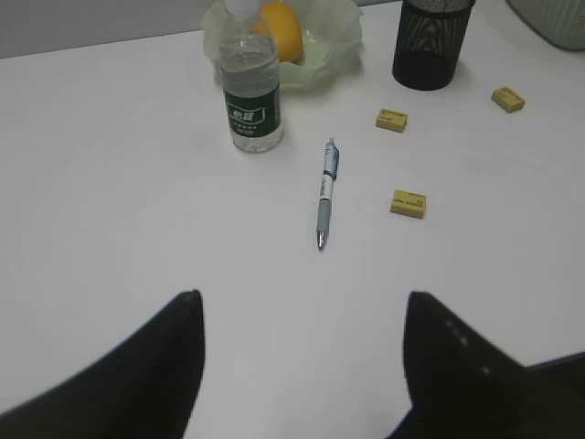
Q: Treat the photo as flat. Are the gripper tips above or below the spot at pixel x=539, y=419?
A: above
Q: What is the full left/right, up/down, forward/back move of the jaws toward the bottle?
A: left 45 millimetres, up 55 millimetres, forward 337 millimetres
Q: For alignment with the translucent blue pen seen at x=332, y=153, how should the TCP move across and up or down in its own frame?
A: right 38 millimetres, down 49 millimetres
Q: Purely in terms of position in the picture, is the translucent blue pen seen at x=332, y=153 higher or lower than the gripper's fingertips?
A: higher
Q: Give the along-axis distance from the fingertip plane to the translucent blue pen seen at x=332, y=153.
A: 377 millimetres
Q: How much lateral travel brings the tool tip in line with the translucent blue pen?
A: right 38 millimetres
